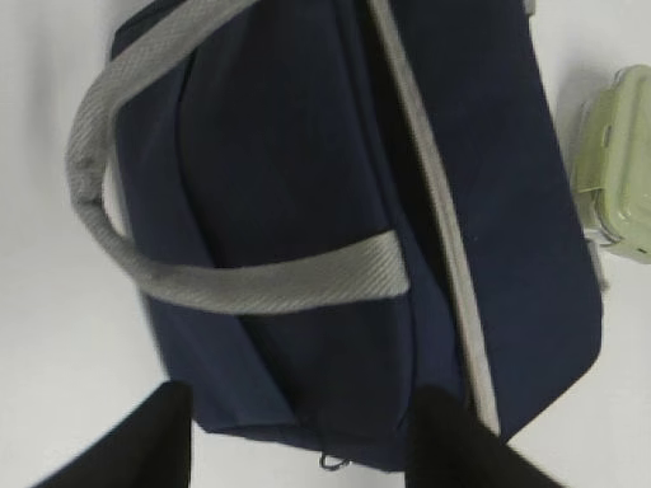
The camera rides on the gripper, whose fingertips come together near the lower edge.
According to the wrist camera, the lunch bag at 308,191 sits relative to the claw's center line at 0.025 m up.
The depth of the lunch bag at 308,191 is 0.232 m.
